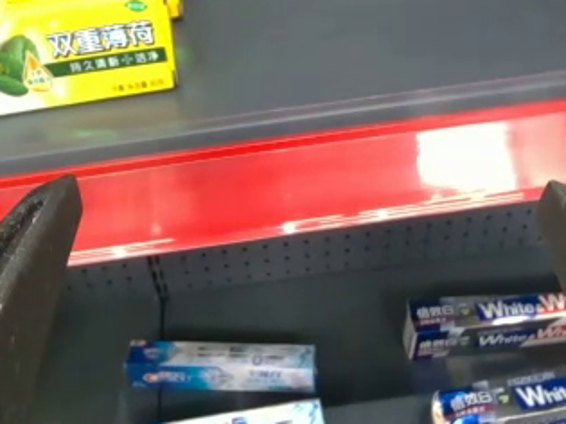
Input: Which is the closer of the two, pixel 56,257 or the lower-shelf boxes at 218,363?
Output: Pixel 56,257 is closer to the camera.
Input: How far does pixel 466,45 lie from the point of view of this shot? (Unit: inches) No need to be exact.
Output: That's 12in.
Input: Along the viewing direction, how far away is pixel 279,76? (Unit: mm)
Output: Looks like 284mm.
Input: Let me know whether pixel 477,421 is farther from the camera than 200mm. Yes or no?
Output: Yes.
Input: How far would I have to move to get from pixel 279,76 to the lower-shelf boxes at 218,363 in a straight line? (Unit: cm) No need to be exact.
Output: Looks like 38cm.
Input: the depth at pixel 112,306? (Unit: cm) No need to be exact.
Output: Roughly 66cm.
